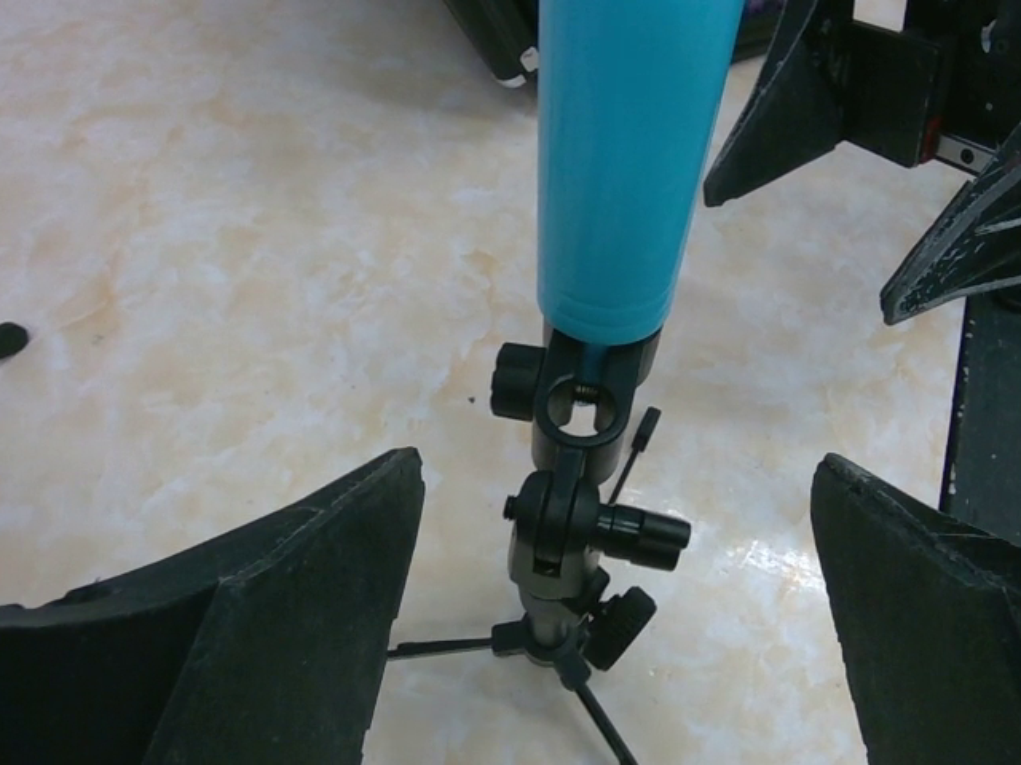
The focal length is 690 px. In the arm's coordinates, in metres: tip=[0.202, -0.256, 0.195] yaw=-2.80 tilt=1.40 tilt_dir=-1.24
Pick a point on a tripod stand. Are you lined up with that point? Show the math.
Tripod stand: at (557, 593)
Spot straight below the gripper: (609, 472)
Error right in the picture ~ -0.011 m
Error up in the picture ~ -0.020 m
Picture right, in the arm's axes = (cos(yaw), sin(yaw)) = (cos(-2.80), sin(-2.80)) = (-0.942, -0.335)
Picture up, in the arm's axes = (-sin(yaw), cos(yaw)) = (0.335, -0.942)
Move = error right * picture right + error up * picture up = -0.011 * (-0.942, -0.335) + (-0.020) * (0.335, -0.942) = (0.004, 0.023) m
New position = tip + move = (0.202, -0.256) + (0.004, 0.023) = (0.206, -0.233) m
Length of the move = sqrt(0.004**2 + 0.023**2) = 0.023 m
Lined up (within 0.02 m)? 0.023 >= 0.02, so no
